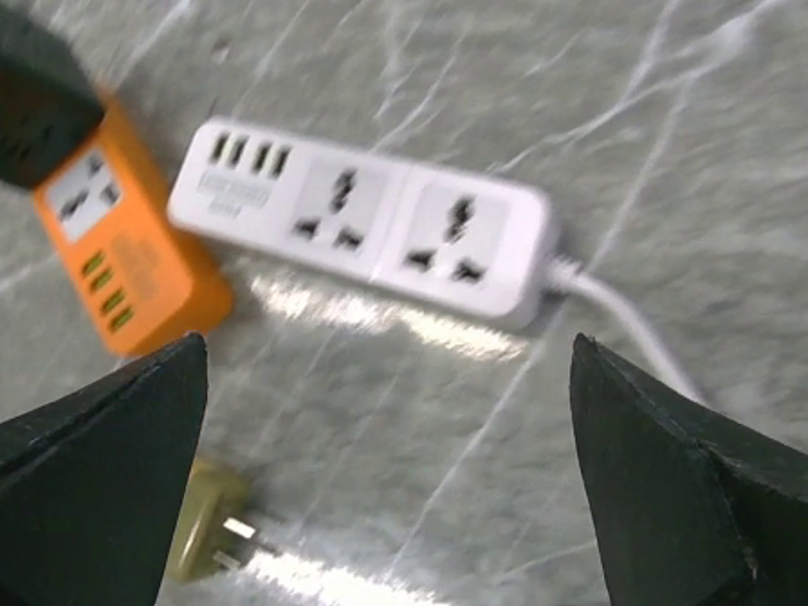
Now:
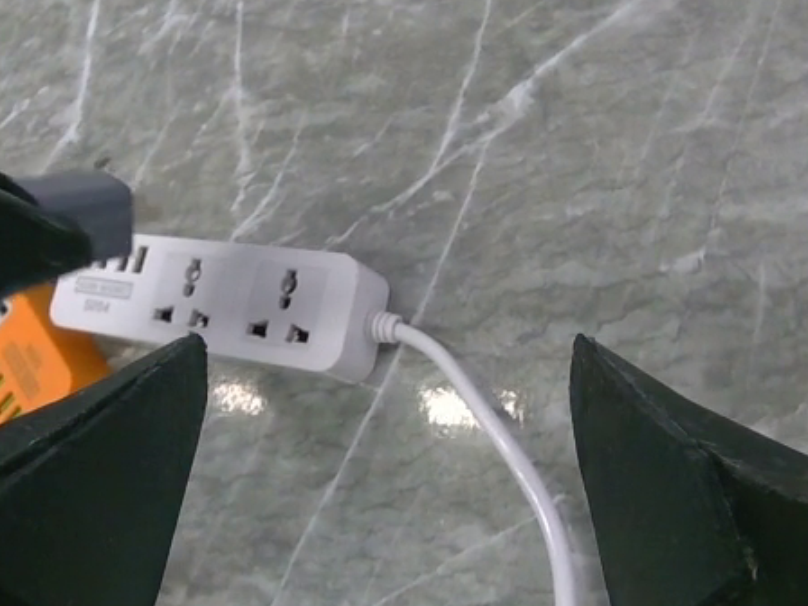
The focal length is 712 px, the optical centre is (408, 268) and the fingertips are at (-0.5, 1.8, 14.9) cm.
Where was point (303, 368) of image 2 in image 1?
[473, 309]
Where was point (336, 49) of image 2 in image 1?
out of view
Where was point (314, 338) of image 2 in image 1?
[490, 277]
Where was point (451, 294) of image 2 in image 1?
[634, 247]
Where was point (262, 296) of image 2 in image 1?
[427, 223]
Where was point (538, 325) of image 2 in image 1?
[734, 295]
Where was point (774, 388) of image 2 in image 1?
out of view
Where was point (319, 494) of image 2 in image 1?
[462, 443]
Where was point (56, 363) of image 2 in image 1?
[175, 265]
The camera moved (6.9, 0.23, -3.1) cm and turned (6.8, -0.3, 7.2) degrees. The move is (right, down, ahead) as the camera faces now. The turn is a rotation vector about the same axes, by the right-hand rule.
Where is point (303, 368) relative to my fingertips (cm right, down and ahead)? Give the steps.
In image 1: (473, 309)
Lens distortion: small
With the camera's turn undone = (473, 309) rotated by (-6.8, 0.3, -7.2) degrees = (488, 386)
Parallax in x = 488 - 303 = 185 px
Pixels from centre = 488 - 408 = 80 px
Depth = (focal length * move right - pixels from centre * move ahead) / parallax = (712 * 6.9 - 80 * (-3.1)) / 185 = (4912.8 - (-248)) / 185 = 5160.8 / 185 = 27.9 cm
Right of the camera = (x - centre x) * depth / focal length = (303 - 408) * 27.9 / 712 = -4.1 cm
Down from the camera = (y - centre y) * depth / focal length = (368 - 268) * 27.9 / 712 = 3.9 cm
Offset = (right, down, depth) - fingertips = (-4.1, 3.9, 27.9) - (-0.5, 1.8, 14.9) = (-3.6, 2.1, 13.0) cm
Would the fingertips close on that exact spot? no
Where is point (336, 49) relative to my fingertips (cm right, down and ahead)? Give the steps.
In image 1: out of view, so can't triangulate
Estimated depth: about 36.1 cm
Right of the camera = (x - centre x) * depth / focal length = (336 - 408) * 36.1 / 712 = -3.7 cm
Down from the camera = (y - centre y) * depth / focal length = (49 - 268) * 36.1 / 712 = -11.1 cm
Offset = (right, down, depth) - fingertips = (-3.7, -11.1, 36.1) - (-0.5, 1.8, 14.9) = (-3.2, -12.9, 21.2) cm
Would the fingertips close on that exact spot? no
